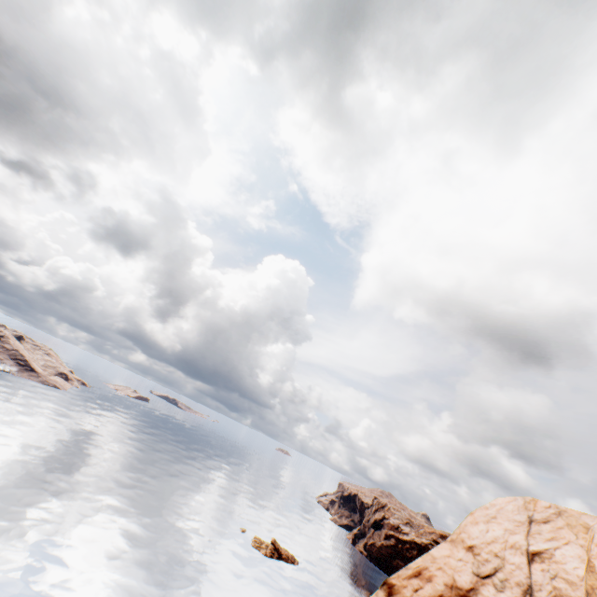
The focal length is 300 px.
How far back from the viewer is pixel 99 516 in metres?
45.3

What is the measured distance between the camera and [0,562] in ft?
97.4

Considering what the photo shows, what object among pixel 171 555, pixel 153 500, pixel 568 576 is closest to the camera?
pixel 568 576

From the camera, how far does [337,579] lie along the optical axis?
2467 inches

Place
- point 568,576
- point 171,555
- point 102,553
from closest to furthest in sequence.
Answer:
point 568,576, point 102,553, point 171,555

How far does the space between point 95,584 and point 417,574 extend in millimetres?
37856

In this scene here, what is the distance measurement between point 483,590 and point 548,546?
8.42 meters

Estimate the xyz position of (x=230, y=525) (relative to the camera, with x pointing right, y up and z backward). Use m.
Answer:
(-14.61, -49.08, -64.50)

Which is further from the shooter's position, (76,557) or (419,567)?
(419,567)

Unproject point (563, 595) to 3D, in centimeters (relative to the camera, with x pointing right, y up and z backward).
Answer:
(2381, -2666, -2678)

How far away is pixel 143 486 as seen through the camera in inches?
2495

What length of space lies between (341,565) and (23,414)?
84.7m

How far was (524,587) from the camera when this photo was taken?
98.9 ft

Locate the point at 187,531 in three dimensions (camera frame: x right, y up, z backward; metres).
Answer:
(-19.79, -41.66, -53.44)

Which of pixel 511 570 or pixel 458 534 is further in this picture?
pixel 458 534

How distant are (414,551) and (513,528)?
5410 cm

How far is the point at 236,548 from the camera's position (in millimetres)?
55750

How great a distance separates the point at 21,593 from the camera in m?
27.6

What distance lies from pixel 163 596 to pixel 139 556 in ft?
25.0

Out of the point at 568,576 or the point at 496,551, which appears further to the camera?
the point at 496,551

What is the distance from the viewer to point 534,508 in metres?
36.8

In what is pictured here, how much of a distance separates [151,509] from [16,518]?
75.6 ft

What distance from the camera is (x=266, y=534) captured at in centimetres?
6862
